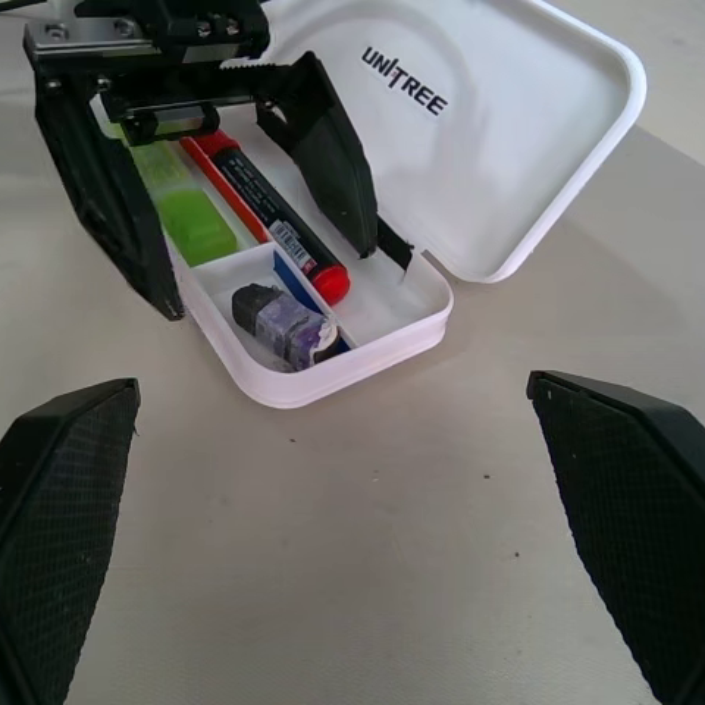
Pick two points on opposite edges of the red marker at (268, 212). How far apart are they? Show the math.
Actual size ≈ 1.8 cm
Edges: (250, 229), (284, 199)
Size in the image = √((284 - 250)² + (229 - 199)²) = 45 px
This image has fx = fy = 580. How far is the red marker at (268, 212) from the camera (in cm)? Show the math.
Depth = focal length × actual size / size in the image = 580 × 1.8 / 45 = 23.2 cm
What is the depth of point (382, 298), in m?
0.233
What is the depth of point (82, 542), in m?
0.076
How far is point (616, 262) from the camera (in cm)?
25.6
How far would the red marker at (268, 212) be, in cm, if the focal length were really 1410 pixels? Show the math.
Depth = focal length × actual size / size in the image = 1410 × 1.8 / 45 = 56.4 cm
